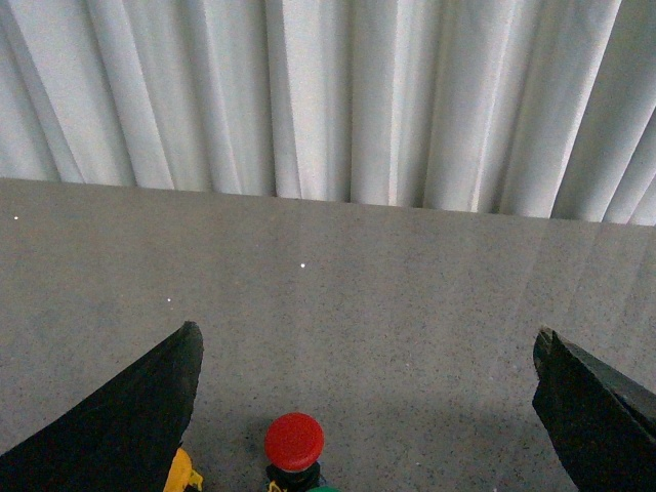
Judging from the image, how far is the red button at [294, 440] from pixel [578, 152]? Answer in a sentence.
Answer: The 3D distance between the red button at [294, 440] and pixel [578, 152] comes to 62.5 centimeters.
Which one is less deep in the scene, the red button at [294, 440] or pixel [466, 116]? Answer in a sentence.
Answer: Comparing the red button at [294, 440] with pixel [466, 116], the nearer to the camera is the red button at [294, 440].
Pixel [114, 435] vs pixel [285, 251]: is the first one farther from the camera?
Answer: no
